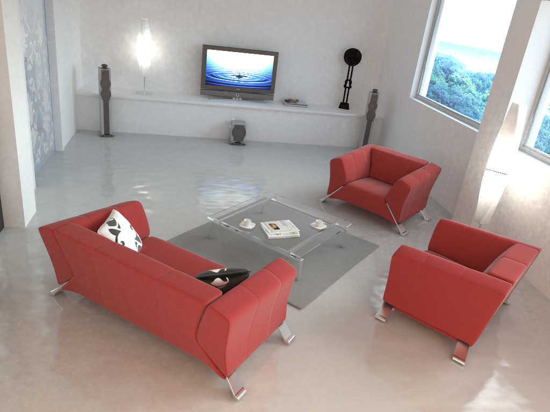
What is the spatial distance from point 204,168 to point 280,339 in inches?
154

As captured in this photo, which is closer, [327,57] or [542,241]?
[542,241]

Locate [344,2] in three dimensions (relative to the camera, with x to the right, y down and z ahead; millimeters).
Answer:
(1264, -3693, 8652)

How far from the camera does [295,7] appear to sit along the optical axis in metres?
8.54

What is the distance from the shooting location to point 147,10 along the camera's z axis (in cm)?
817

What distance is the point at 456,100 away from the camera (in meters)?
6.89

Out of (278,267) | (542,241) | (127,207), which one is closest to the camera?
(278,267)

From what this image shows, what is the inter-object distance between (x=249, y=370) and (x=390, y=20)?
7523mm

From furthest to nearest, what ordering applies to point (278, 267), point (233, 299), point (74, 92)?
point (74, 92)
point (278, 267)
point (233, 299)

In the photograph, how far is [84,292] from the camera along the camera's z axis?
3719 millimetres

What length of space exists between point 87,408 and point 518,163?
4926mm

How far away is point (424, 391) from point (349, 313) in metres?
0.97

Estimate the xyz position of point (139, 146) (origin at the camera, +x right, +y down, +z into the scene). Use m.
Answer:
(-2.22, -0.98, 7.79)

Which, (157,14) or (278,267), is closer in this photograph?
(278,267)

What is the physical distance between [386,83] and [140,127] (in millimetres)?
4587

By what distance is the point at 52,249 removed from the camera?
12.0ft

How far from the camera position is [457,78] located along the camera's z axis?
22.5 ft

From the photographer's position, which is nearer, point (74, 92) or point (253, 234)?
point (253, 234)

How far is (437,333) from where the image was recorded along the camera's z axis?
13.5ft

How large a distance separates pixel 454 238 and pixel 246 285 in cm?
238

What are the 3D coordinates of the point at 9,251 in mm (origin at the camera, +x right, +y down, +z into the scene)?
(-2514, 435, 4508)

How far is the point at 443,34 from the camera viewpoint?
7.28 meters

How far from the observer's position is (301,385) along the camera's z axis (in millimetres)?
3382
